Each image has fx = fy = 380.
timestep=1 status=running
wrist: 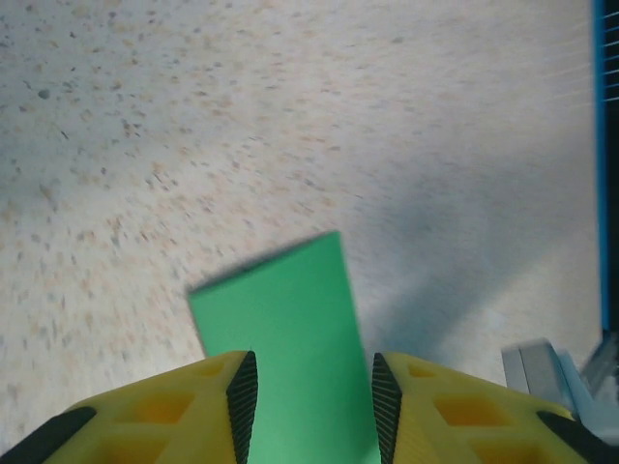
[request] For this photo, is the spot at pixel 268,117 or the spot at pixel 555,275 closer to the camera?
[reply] The spot at pixel 268,117.
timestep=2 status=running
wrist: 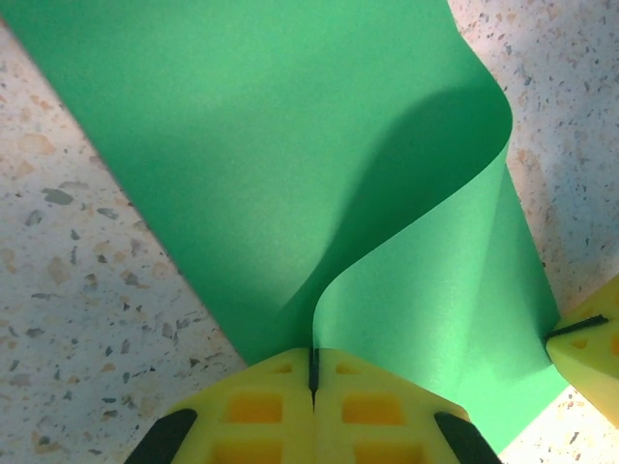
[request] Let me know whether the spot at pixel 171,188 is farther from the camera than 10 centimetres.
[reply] No.
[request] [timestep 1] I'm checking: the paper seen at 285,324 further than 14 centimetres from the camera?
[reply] Yes.
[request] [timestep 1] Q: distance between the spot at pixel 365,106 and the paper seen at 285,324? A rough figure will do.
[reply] About 14 centimetres.
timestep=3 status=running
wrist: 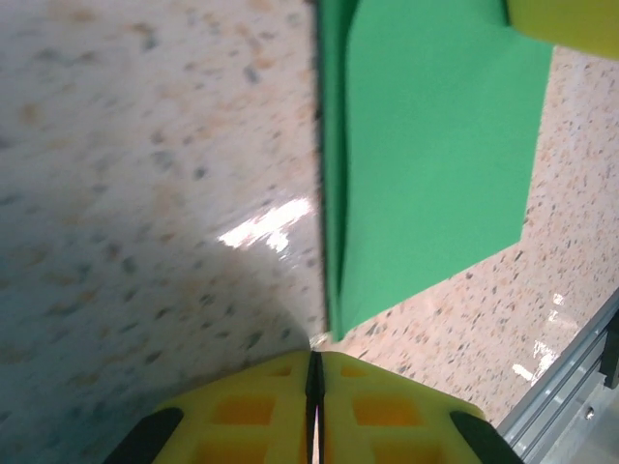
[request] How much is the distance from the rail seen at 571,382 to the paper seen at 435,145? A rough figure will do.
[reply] About 24 centimetres.
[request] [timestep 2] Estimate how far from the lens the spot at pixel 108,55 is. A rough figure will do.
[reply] About 7 centimetres.
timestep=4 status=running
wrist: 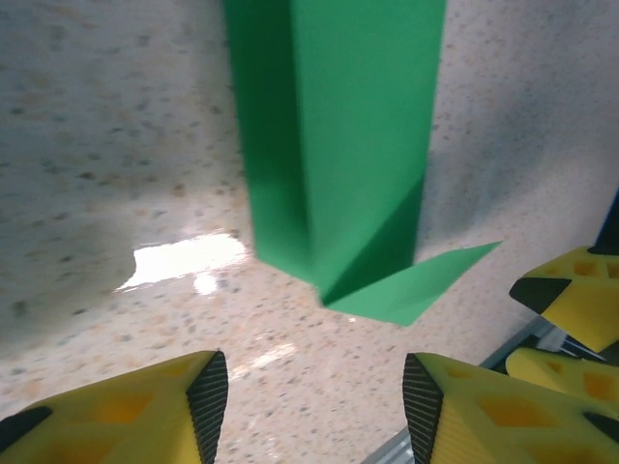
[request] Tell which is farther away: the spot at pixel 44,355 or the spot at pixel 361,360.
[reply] The spot at pixel 361,360.
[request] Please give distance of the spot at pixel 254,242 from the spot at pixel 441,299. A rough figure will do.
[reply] About 17 centimetres.
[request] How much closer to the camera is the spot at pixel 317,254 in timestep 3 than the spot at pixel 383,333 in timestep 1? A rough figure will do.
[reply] 17 centimetres.
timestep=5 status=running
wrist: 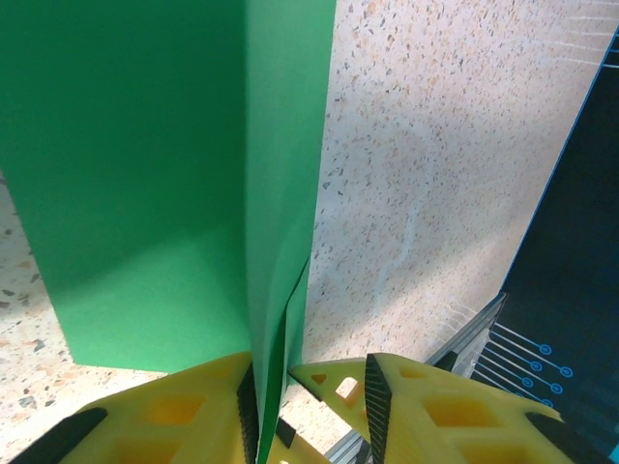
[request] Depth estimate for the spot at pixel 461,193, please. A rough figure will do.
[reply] About 28 centimetres.
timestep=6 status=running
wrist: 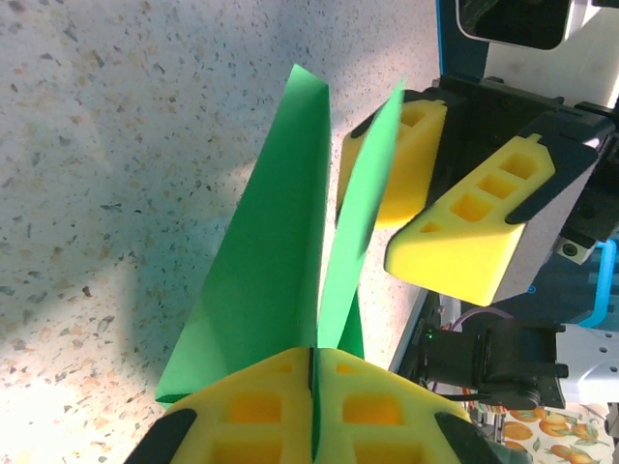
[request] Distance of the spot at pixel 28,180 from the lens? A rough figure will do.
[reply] About 10 centimetres.
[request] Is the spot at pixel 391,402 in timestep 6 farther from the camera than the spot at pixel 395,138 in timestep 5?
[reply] No.
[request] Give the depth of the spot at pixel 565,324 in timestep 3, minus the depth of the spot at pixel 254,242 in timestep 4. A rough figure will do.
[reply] 8 centimetres.
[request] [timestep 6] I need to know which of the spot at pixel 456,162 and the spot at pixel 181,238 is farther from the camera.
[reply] The spot at pixel 456,162.
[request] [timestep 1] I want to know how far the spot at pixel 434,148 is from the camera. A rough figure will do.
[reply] About 28 centimetres.
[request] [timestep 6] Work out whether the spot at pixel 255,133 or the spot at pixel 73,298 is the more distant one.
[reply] The spot at pixel 255,133.
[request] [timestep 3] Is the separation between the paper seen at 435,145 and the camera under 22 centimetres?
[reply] Yes.
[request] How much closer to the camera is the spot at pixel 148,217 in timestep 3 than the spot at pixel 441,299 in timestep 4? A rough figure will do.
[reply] 19 centimetres.
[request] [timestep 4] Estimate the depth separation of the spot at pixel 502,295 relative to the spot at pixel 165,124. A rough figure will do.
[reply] About 24 centimetres.
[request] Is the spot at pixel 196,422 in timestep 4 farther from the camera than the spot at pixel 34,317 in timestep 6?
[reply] No.
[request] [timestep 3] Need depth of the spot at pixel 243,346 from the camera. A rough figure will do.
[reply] About 8 centimetres.
